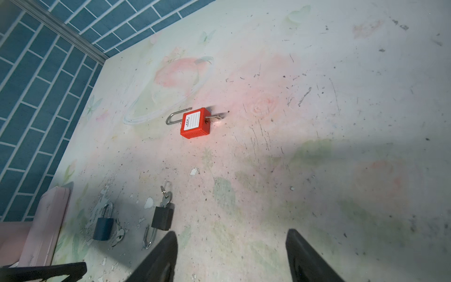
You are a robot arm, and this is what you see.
Q: After a vertical cut through the gripper's center, which piece, right or left, should I keep to get rid of the white label at pixel (193, 118)?
A: right
Q: If the white label at pixel (193, 118) and the blue padlock at pixel (104, 225) were packed in a box in reverse order from how the photo shows them, which side would the white label at pixel (193, 118) be on, left or right?
A: left
